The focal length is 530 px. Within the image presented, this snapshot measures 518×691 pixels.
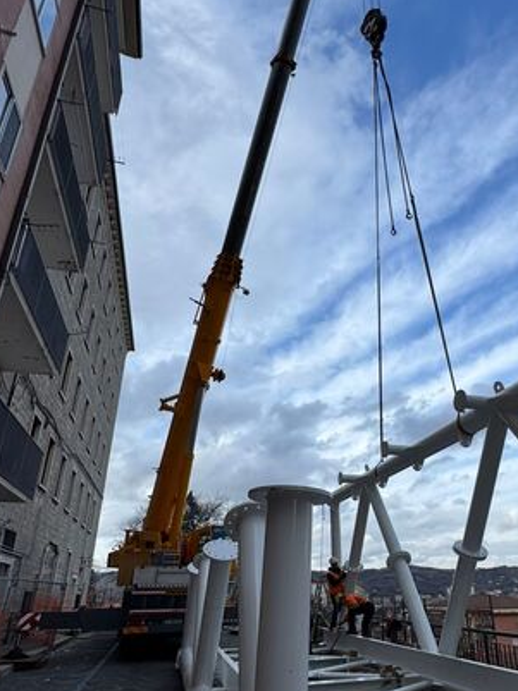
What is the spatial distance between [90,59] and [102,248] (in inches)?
415

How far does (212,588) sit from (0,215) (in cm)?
886

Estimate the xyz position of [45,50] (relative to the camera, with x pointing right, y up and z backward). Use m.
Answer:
(-4.38, 6.10, -12.58)

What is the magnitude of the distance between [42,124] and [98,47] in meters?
6.57

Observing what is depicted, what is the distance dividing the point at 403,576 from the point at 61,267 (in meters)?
14.1

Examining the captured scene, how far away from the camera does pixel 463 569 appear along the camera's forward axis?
5.16 m

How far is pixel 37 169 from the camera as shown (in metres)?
12.4

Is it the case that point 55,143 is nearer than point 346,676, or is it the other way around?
point 346,676

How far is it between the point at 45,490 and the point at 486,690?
58.8ft

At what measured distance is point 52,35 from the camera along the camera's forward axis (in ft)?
42.6

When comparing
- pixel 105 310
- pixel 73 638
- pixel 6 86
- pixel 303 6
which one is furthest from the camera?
pixel 105 310

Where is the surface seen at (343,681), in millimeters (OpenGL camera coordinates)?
(919, -3681, -5339)

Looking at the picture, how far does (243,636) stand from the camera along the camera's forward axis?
2.46 meters

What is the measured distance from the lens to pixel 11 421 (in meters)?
12.1

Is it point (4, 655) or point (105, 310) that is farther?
point (105, 310)

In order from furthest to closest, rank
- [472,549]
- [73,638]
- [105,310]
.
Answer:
[105,310], [73,638], [472,549]

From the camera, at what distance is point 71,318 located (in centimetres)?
2069

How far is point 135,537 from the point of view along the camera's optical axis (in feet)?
43.6

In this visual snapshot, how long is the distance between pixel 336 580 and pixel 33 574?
545 inches

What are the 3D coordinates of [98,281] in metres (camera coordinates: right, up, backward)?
(-7.15, 2.74, -25.88)

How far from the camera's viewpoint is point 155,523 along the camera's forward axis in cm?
1334

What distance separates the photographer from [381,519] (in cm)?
730

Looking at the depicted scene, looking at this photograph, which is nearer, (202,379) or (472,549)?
(472,549)
